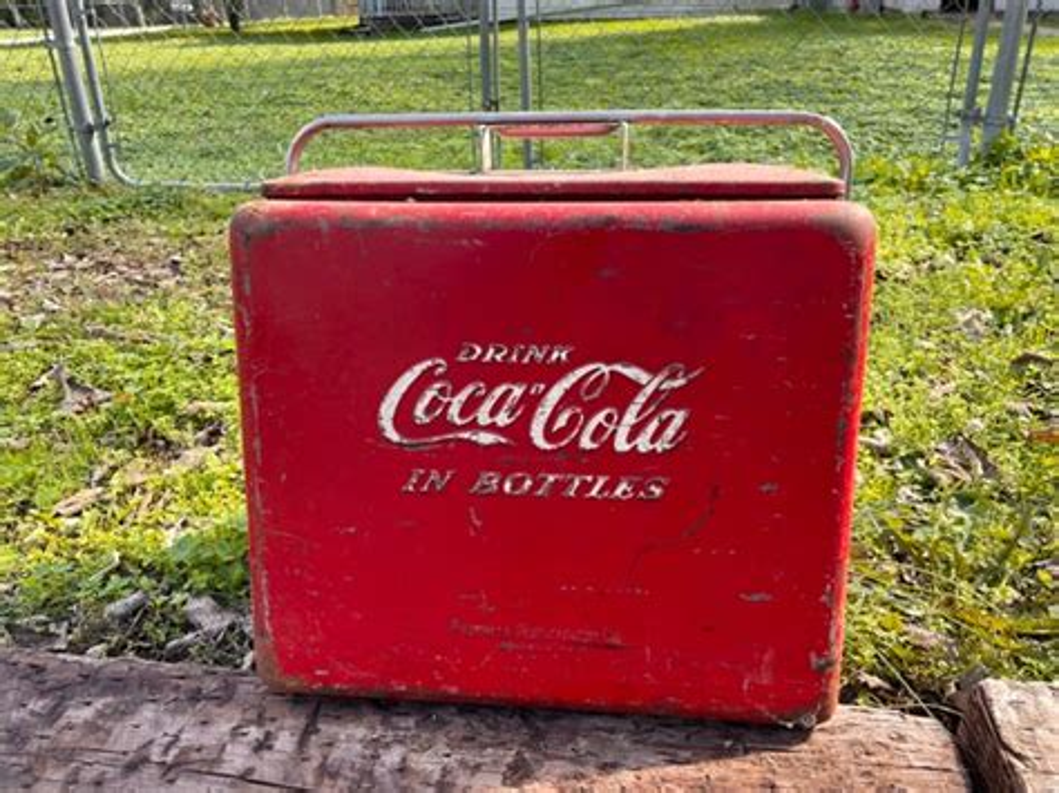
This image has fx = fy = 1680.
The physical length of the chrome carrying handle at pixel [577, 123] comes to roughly 0.41 m.
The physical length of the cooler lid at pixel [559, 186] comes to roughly 0.41 m.
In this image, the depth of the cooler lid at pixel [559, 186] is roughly 1.18 m.
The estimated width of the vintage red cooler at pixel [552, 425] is 0.44 m.
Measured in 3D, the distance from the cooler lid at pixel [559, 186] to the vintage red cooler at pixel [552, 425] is 0.17 m.
